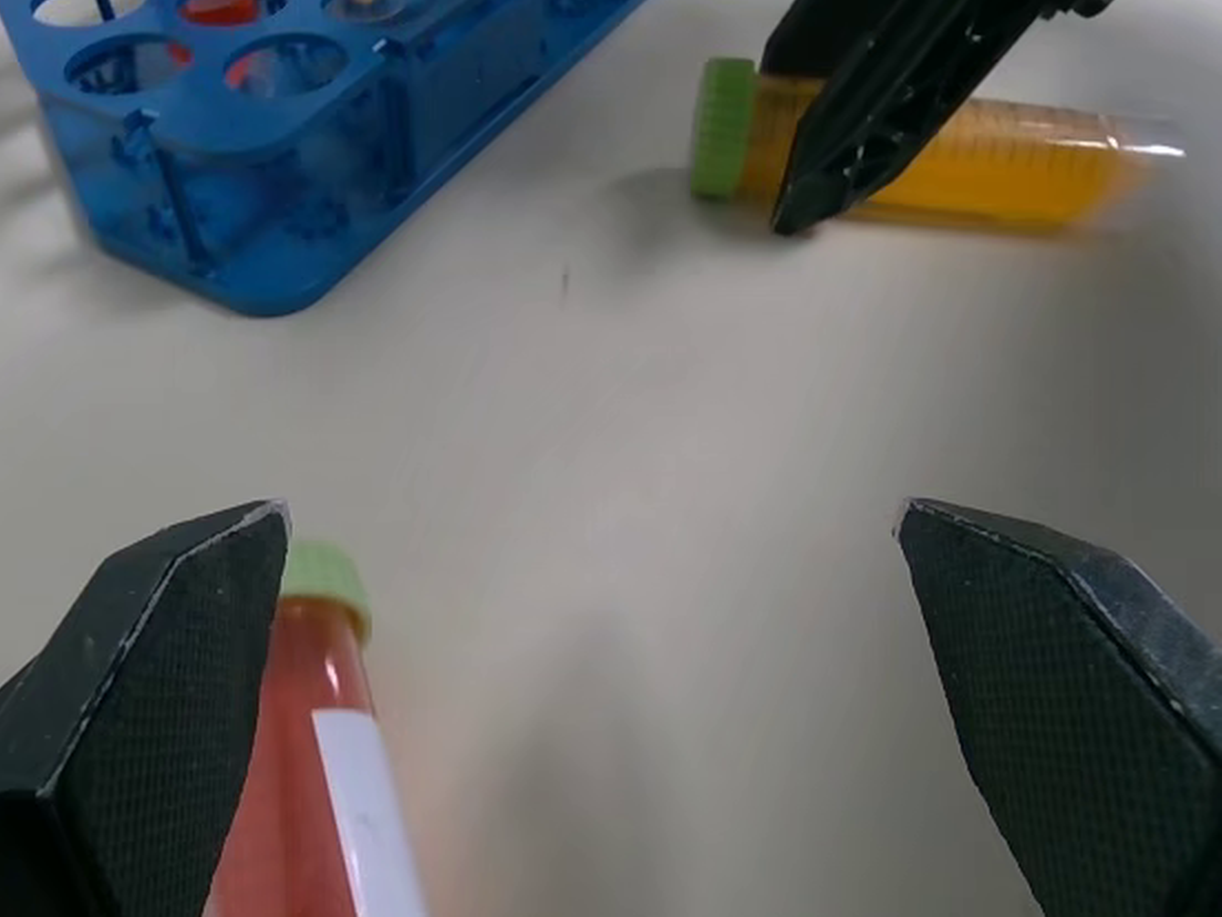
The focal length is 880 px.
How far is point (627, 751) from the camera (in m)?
0.14
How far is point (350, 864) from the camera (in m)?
0.11
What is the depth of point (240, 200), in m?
0.21
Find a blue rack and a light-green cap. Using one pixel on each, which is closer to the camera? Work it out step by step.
Blue rack: pixel (244, 158), depth ≈ 18.1 cm
Light-green cap: pixel (727, 80), depth ≈ 21.5 cm
Comparison: 18.1 < 21.5
Closer: blue rack
